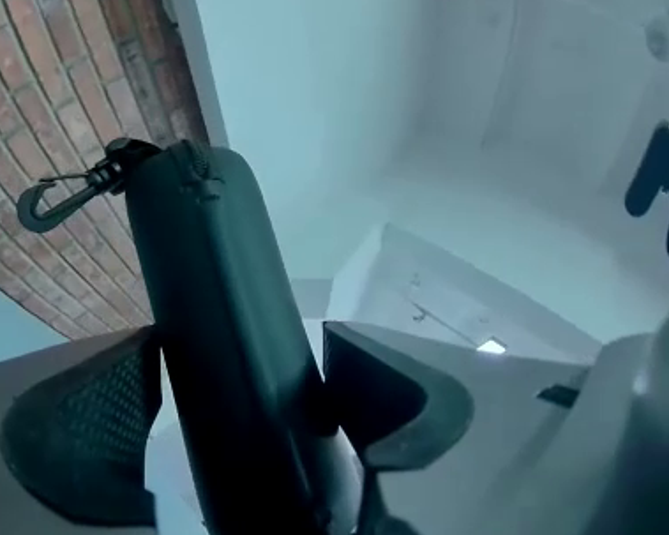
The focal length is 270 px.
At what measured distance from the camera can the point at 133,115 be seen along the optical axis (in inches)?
15.87

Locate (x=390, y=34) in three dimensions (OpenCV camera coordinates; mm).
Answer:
(331, -985, 936)

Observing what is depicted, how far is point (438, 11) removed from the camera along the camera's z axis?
4.340 ft

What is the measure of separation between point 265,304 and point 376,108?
1326mm

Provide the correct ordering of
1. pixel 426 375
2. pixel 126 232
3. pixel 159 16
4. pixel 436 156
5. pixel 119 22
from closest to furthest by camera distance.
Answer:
1. pixel 426 375
2. pixel 119 22
3. pixel 159 16
4. pixel 126 232
5. pixel 436 156

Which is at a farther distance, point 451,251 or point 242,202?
point 451,251

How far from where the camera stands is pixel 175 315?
74mm

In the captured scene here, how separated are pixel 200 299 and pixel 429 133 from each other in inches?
90.54

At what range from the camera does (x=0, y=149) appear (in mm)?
201

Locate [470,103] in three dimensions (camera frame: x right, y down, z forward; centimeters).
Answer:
(108.0, -110.9, 174.7)

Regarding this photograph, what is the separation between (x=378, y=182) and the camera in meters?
1.59

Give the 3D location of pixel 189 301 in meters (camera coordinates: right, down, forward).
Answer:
(-0.042, 0.012, 0.073)

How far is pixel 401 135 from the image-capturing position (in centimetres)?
164.6

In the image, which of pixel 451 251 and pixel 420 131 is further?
pixel 420 131

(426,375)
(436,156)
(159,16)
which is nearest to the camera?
(426,375)

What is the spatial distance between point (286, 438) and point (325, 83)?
0.91 meters

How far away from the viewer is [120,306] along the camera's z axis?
687 mm

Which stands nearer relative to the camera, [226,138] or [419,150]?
[226,138]

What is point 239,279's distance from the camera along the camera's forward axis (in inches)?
3.00

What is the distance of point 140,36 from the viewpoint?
307mm

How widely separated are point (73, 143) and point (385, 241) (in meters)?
1.52

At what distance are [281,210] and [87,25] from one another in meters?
0.80

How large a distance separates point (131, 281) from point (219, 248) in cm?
83.0
